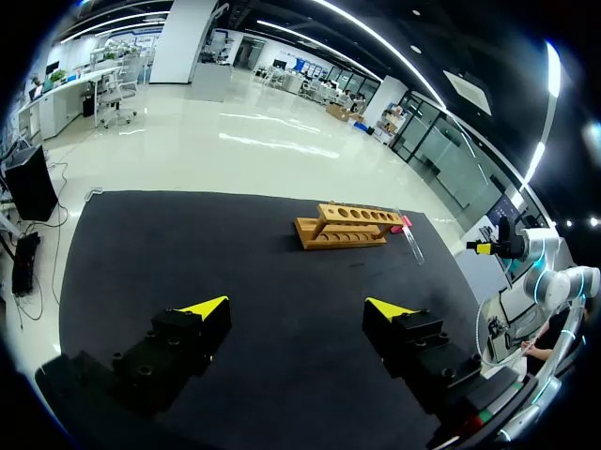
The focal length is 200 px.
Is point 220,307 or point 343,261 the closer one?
point 220,307

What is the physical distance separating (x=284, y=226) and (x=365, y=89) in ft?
25.559

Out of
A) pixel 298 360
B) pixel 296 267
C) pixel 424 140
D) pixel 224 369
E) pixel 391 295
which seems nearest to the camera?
pixel 224 369

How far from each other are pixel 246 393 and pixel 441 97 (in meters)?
6.405

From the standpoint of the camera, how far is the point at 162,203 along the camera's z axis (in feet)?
0.936

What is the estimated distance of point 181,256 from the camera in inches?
9.73

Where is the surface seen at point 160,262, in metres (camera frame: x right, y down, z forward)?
(-0.206, 0.049, 0.223)

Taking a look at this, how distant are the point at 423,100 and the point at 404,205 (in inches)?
182.57

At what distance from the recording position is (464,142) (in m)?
3.812

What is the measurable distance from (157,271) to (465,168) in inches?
244.81

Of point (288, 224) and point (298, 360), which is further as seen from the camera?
point (288, 224)

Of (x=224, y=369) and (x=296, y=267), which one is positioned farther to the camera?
(x=296, y=267)

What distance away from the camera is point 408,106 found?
482.4 cm

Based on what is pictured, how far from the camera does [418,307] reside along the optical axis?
1.234 ft

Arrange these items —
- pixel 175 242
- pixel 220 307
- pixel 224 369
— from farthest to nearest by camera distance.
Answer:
pixel 175 242 > pixel 224 369 > pixel 220 307

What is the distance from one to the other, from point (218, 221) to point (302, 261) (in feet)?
0.533

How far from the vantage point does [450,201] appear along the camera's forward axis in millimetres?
4256

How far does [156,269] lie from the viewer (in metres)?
0.214

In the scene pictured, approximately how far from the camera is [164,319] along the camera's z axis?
61mm

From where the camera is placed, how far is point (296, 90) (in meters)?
4.588

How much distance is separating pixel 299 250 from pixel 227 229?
0.131m

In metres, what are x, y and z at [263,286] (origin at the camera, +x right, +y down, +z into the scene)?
(-0.061, 0.084, 0.277)

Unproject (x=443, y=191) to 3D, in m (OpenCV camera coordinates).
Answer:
(3.816, -1.025, 4.412)
